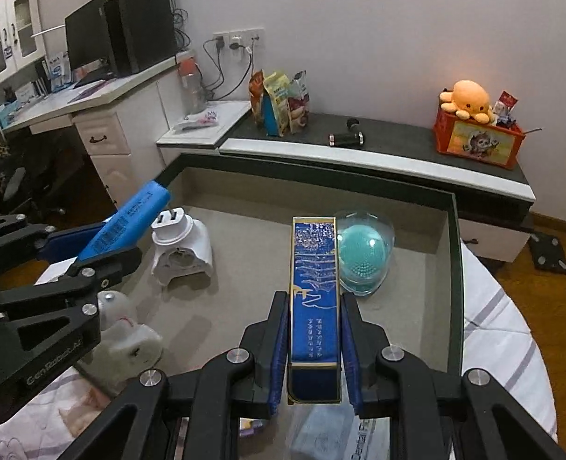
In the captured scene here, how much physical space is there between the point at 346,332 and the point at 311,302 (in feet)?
0.061

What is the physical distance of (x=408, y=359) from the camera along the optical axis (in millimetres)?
68

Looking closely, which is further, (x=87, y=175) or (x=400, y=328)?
(x=87, y=175)

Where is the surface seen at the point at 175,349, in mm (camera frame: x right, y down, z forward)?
(-85, 91, 199)

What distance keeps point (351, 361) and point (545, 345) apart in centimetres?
123.2

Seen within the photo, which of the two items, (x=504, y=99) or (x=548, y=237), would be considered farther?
(x=548, y=237)

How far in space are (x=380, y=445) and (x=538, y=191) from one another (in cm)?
152.9

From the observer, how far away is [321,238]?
0.122m

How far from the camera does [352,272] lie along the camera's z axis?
21.0cm

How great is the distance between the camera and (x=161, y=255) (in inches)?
8.76

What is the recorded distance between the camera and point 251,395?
6.4 centimetres

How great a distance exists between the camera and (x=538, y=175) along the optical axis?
951 millimetres

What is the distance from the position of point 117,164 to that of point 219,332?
3.563 feet

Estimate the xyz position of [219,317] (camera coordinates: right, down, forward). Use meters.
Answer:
(-0.051, 0.068, 0.216)

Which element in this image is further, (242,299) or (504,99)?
(504,99)

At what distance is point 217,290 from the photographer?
0.768ft

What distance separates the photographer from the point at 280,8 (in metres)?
0.891

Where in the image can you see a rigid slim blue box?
(315, 283)
